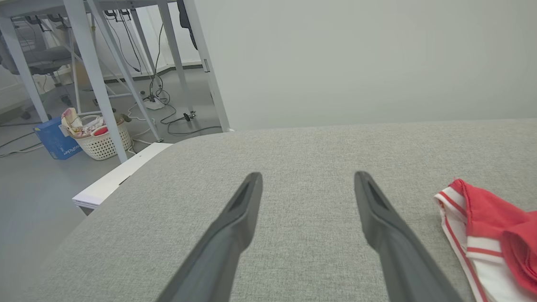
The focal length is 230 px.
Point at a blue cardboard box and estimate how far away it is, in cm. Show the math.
Position in the image: (63, 146)
Opposite edges: (45, 122), (69, 156)
Span in pixels = √((69 - 45)² + (156 - 122)²) = 42 px
Physical span ≈ 22.8 cm
Depth = focal length × physical span / span in pixels = 230 × 22.8 / 42 = 124.9 cm
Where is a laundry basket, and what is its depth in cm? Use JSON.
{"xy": [96, 145], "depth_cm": 124.2}
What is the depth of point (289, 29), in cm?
56.0
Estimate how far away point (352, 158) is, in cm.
33.0
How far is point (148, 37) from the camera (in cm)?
236.2
